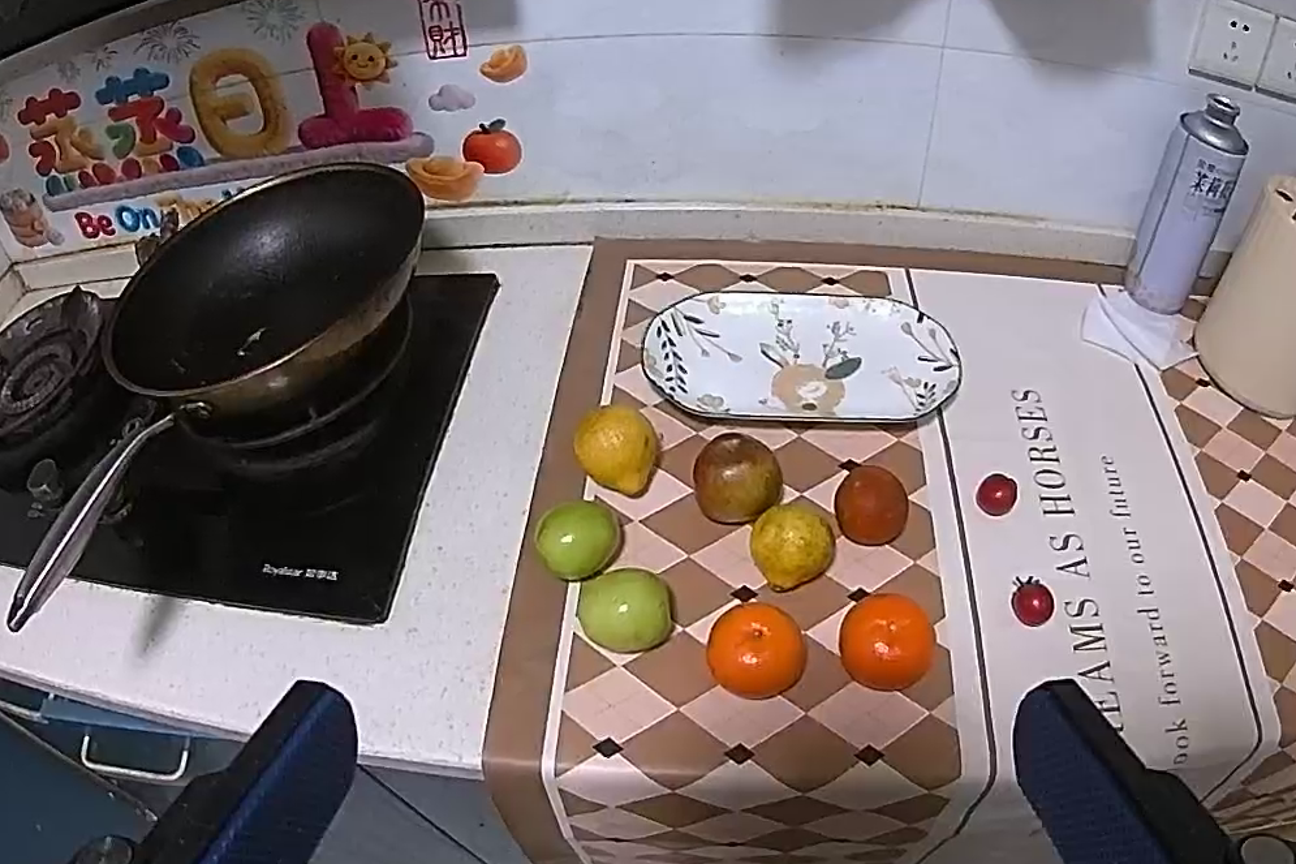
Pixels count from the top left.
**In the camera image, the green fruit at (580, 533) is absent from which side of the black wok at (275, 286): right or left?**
left

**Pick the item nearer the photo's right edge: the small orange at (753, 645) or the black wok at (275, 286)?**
the small orange

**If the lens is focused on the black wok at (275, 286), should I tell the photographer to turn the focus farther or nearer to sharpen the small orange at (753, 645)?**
nearer

